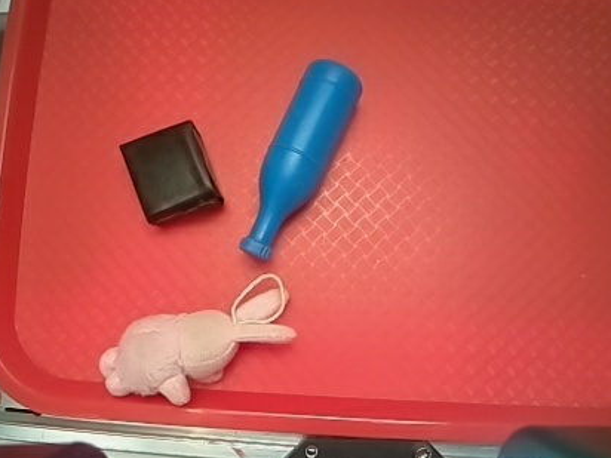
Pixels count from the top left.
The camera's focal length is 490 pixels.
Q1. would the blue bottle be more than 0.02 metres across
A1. Yes

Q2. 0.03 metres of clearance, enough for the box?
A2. No

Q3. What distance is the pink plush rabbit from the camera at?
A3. About 0.259 metres.

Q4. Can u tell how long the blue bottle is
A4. I'd say 0.120 metres.

